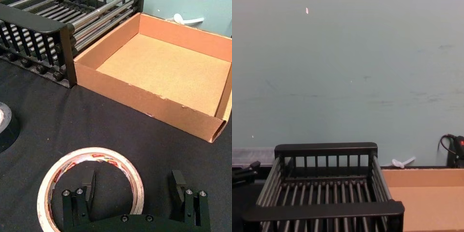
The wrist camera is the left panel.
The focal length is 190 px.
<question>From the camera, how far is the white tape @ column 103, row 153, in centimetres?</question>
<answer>19.9 centimetres</answer>
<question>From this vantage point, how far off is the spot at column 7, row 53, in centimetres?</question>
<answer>31.6 centimetres</answer>
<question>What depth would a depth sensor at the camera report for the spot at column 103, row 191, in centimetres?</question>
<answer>18.0 centimetres</answer>
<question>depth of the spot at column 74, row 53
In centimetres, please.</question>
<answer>25.5 centimetres</answer>
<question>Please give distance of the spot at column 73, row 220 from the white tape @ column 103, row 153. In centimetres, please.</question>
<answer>7.2 centimetres</answer>
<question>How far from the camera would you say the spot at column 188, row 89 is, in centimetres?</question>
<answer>27.7 centimetres</answer>
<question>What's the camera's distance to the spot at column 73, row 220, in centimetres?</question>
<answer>14.1 centimetres</answer>
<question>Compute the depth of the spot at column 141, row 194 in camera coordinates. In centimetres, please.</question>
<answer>17.1 centimetres</answer>
